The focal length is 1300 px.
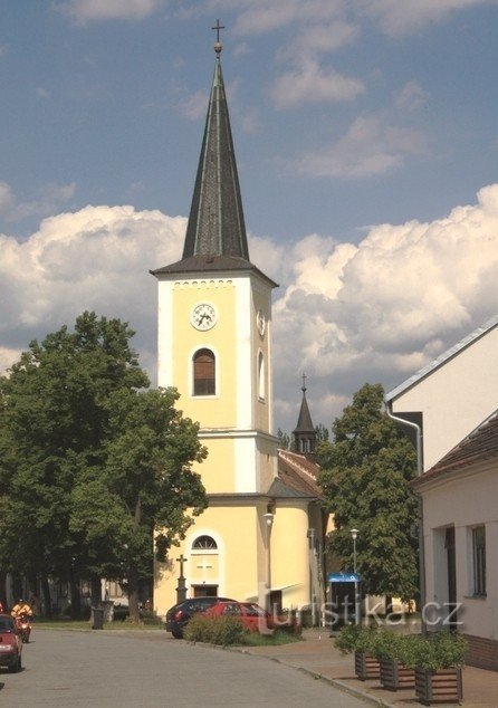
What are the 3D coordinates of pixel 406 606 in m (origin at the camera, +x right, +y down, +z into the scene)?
(7.58, 12.14, 62.41)

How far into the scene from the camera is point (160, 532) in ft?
184

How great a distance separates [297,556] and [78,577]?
35.0 ft

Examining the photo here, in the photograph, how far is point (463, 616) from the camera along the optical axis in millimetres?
26938

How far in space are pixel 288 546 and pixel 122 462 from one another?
12930 millimetres

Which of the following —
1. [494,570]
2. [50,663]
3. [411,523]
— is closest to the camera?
[494,570]

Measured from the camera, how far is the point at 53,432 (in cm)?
5941

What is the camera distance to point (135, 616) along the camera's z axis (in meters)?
55.2

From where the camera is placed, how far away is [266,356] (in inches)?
2611

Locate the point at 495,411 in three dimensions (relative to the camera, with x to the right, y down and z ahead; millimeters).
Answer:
(5805, 1356, 30656)

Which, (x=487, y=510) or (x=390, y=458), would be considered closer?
(x=487, y=510)

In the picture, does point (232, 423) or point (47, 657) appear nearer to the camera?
point (47, 657)

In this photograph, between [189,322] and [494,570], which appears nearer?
[494,570]

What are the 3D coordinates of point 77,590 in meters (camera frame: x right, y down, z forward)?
(-8.33, 11.48, 63.19)

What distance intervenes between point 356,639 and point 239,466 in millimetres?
38374

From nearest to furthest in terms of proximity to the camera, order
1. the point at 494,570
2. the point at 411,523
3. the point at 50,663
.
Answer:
the point at 494,570 < the point at 50,663 < the point at 411,523

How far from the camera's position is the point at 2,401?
65.2 meters

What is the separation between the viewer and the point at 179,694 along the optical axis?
2181 cm

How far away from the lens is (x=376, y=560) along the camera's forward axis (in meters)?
58.9

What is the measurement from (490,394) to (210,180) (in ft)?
118

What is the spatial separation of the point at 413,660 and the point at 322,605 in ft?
148

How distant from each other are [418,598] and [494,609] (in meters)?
36.4

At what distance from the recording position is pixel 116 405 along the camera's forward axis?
56.4 meters
